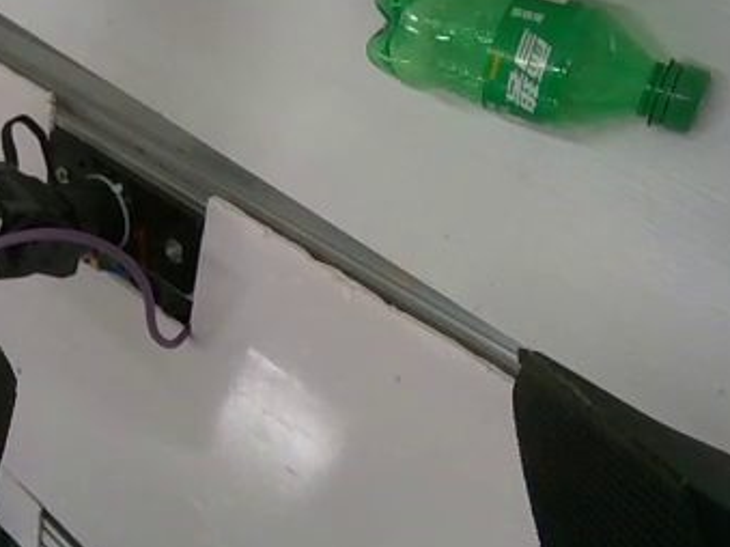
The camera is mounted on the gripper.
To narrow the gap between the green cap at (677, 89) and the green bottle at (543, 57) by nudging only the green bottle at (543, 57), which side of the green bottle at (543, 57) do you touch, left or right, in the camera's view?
left
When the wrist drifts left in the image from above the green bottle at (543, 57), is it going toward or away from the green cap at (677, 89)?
away from
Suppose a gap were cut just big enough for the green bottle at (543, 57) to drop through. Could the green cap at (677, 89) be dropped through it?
yes
